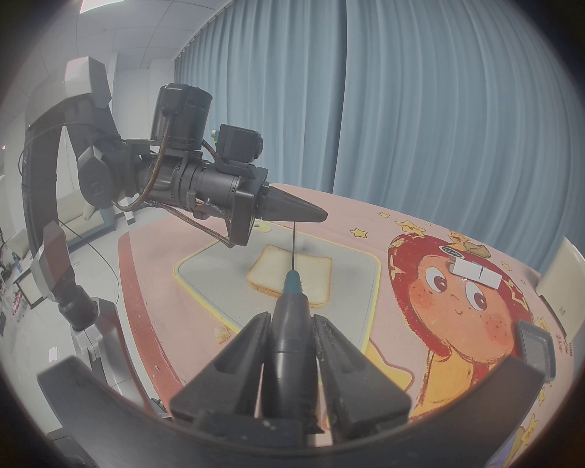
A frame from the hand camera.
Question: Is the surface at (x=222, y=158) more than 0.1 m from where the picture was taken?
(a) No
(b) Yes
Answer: b

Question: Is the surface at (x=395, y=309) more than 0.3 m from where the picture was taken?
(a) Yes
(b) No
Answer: b

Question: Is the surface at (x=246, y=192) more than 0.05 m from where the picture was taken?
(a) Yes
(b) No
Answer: a

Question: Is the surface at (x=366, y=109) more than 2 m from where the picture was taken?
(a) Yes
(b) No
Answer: b

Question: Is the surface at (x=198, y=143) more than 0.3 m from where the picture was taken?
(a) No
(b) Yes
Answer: a

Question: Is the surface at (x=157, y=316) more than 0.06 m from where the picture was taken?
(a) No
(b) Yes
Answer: b

